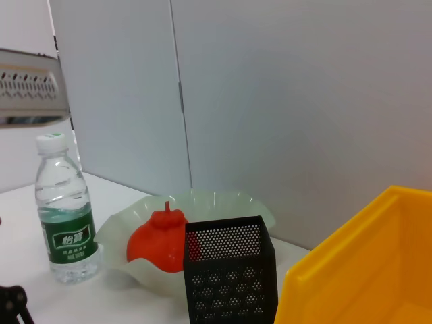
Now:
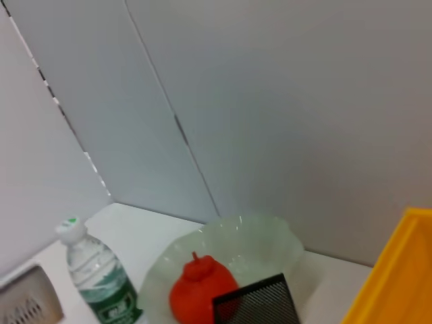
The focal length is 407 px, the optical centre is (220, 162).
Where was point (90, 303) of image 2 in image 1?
[46, 224]
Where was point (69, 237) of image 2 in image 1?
[48, 149]
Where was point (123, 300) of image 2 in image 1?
[81, 231]
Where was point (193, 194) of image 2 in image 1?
[171, 168]
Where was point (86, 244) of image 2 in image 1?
[62, 163]
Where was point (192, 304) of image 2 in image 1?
[152, 249]
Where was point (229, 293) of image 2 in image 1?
[204, 224]
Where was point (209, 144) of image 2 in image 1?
[205, 114]
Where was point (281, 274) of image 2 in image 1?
[259, 216]
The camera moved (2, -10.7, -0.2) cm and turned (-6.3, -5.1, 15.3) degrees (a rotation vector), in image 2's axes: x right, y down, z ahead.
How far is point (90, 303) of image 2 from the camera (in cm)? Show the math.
Same point in image 1: (46, 224)
Lens distortion: small
Without the rotation = (46, 224) rotated by (6.3, 5.1, -15.3) degrees = (105, 215)
Parallax in y = 215 - 303 = -88 px
Pixels from centre = 215 - 162 = 53 px
Depth = (focal length * move down - pixels from centre * move ahead) / parallax = (407 * (-10.7) - 53 * (-0.2)) / (-88) = (-4354.9 - (-10.6)) / (-88) = -4344.3 / (-88) = 49.4 cm
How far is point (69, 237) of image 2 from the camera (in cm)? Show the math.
Same point in image 1: (48, 149)
Lens distortion: small
Without the rotation = (48, 149) rotated by (6.3, 5.1, -15.3) degrees = (85, 146)
Parallax in y = 146 - 237 = -91 px
Pixels from centre = 146 - 162 = -16 px
Depth = (focal length * move down - pixels from centre * move ahead) / parallax = (407 * (-10.7) - (-16) * (-0.2)) / (-91) = (-4354.9 - 3.2) / (-91) = -4358.1 / (-91) = 47.9 cm
